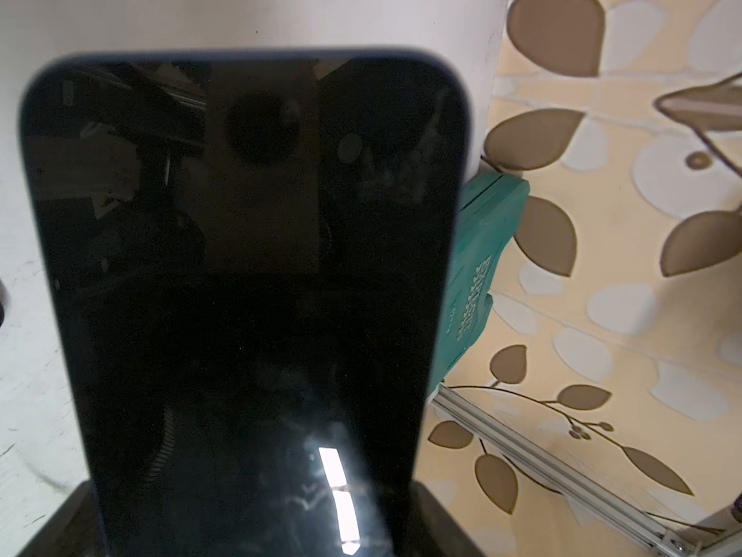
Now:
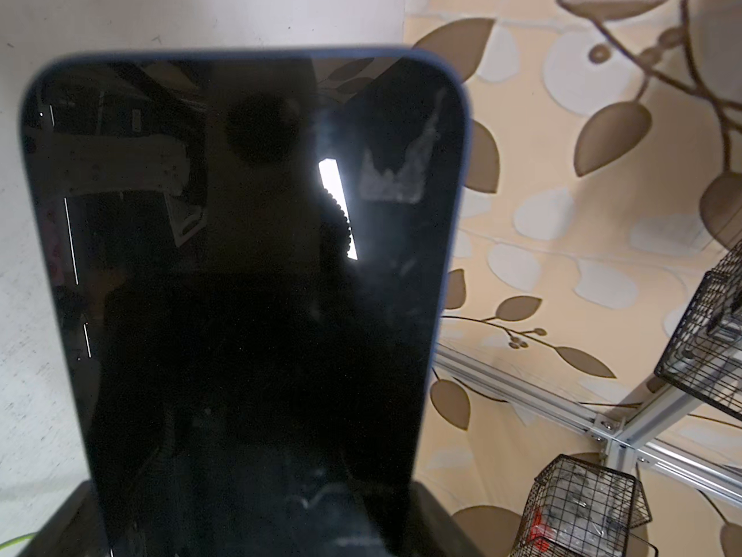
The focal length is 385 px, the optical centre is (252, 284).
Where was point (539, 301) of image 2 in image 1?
[608, 394]
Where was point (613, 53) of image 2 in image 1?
[714, 161]
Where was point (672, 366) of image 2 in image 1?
out of view
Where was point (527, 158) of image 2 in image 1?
[608, 249]
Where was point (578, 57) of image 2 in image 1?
[674, 160]
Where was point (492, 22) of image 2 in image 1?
[582, 114]
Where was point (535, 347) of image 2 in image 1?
[599, 442]
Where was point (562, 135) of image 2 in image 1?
[649, 233]
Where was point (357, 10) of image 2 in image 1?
hidden
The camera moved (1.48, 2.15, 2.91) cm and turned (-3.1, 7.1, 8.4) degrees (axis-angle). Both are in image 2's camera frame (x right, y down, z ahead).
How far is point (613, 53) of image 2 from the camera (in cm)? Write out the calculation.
In image 1: (714, 161)
Lens distortion: small, but non-square pixels can throw off triangulation
Depth ~ 35.5 cm
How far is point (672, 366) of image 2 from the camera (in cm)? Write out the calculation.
In image 1: out of view, so can't triangulate
Depth ~ 35.2 cm
